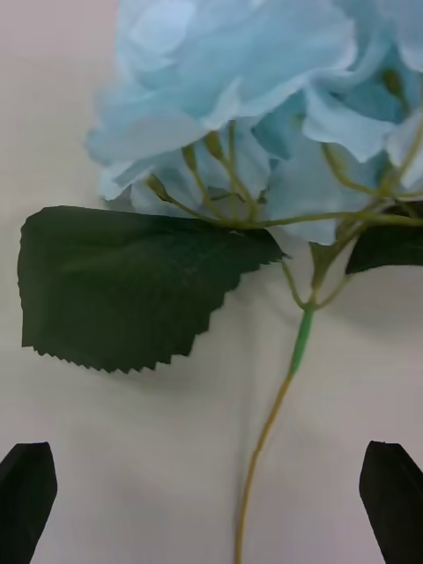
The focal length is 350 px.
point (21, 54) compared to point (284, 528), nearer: Point (21, 54).
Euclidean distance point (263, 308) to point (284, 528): 12.4 centimeters.
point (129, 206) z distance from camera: 14.5 centimeters.
